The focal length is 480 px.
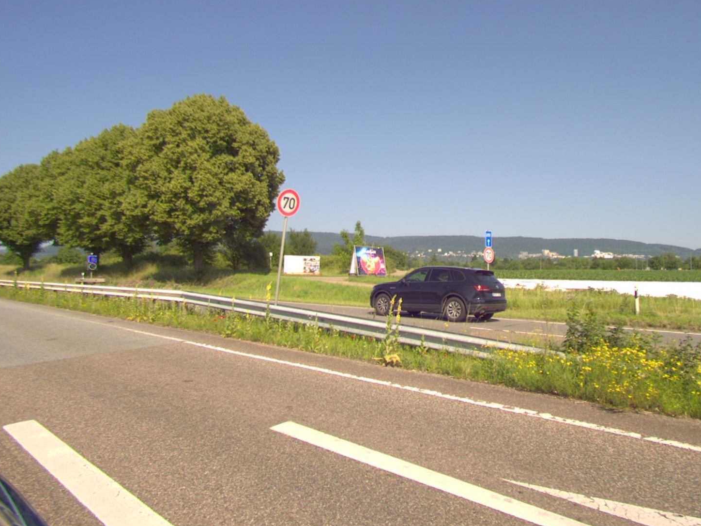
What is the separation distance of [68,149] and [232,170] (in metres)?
31.8

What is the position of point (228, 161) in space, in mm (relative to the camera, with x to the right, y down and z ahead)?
(-10049, -8192, 40909)

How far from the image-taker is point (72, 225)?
182 ft

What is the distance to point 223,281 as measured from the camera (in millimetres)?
41148

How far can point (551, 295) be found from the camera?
13384 mm

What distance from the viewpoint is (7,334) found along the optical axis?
11.2 m

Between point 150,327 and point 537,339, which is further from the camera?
point 150,327

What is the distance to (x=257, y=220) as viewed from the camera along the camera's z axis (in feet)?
138

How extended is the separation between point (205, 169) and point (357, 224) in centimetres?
2316

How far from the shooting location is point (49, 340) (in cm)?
1009

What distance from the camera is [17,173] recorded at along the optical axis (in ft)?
271

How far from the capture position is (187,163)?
40.9m

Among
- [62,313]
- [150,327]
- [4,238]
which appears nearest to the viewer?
[150,327]

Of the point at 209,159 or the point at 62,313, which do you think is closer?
the point at 62,313

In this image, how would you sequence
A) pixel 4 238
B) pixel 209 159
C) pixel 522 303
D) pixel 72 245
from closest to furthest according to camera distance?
1. pixel 522 303
2. pixel 209 159
3. pixel 72 245
4. pixel 4 238

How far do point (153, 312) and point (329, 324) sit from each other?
6.18 meters

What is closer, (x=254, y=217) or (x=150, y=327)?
(x=150, y=327)

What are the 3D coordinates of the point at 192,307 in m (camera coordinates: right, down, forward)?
(-4.03, 1.10, 12.82)

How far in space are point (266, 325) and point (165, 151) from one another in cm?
3415

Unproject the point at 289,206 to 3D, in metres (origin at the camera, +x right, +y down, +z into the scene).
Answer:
(-1.34, -1.21, 10.78)

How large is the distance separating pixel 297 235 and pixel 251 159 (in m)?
30.1

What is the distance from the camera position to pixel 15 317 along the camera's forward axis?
49.6 feet

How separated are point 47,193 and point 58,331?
5408cm
